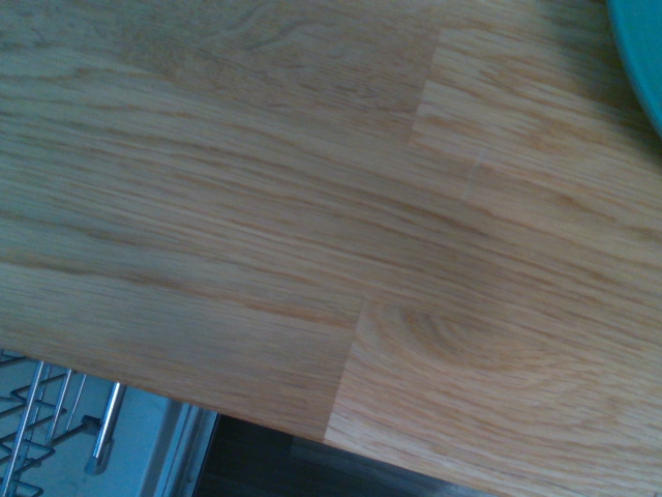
The distance between the lens and the plate located at (641, 51) is 20 cm.
The segment joining the spot at (170, 194) and the plate located at (641, 51) has a length of 16 cm.
The estimated depth of the spot at (405, 247) from the camera is 22 cm.
In this image, the depth of the spot at (151, 281) is roughly 22 cm.
